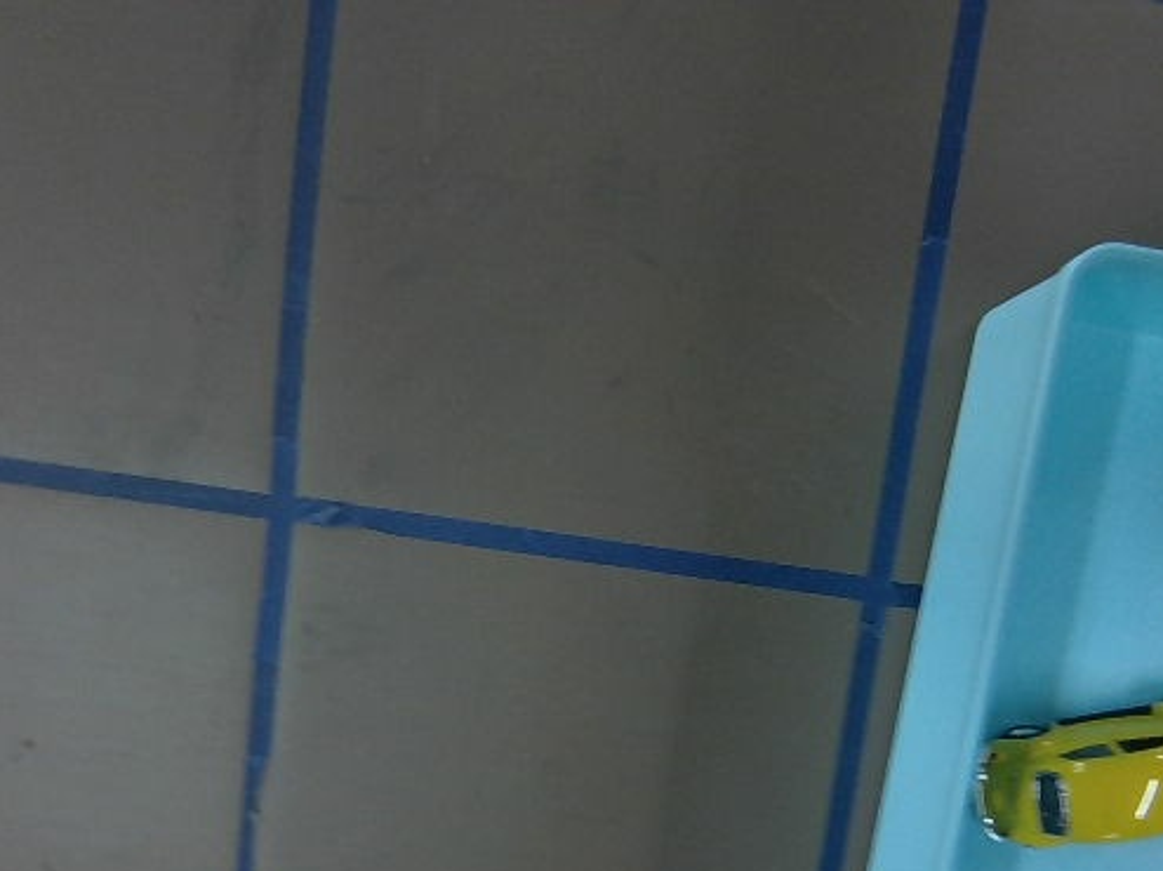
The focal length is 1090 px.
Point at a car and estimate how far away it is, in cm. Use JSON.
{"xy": [1135, 770], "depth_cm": 41.0}
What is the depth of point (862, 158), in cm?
41.2
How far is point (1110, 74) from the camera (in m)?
0.408
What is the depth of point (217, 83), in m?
0.405
